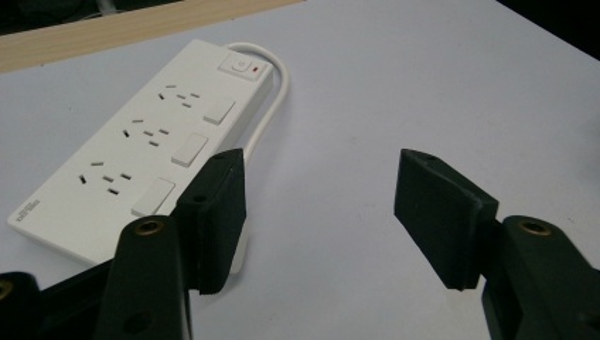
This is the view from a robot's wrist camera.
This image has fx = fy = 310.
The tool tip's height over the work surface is 4.5 in.
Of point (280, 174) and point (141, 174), point (280, 174) is lower.
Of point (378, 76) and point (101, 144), point (101, 144) is higher.
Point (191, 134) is 0.9 in above the work surface.
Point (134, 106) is 0.9 in above the work surface.
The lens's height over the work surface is 8.1 in.
